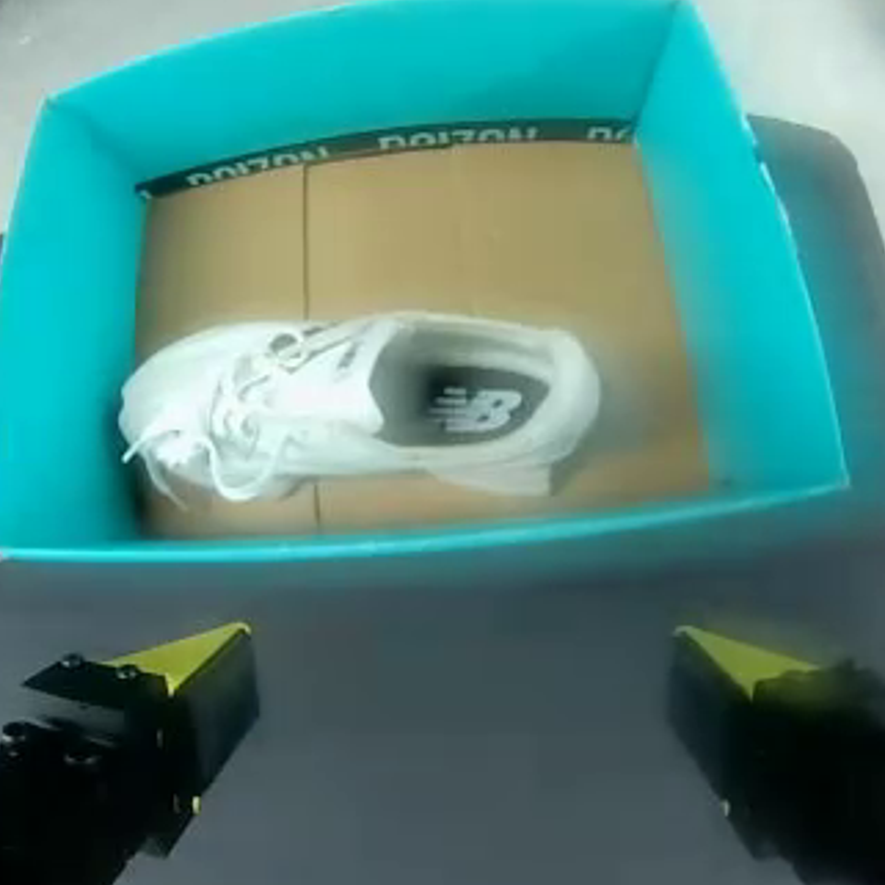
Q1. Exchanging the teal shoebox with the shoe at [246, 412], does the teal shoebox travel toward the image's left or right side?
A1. Left.

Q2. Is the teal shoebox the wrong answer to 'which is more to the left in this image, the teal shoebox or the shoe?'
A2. Yes.

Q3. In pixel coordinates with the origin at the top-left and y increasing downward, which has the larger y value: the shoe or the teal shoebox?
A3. The shoe.

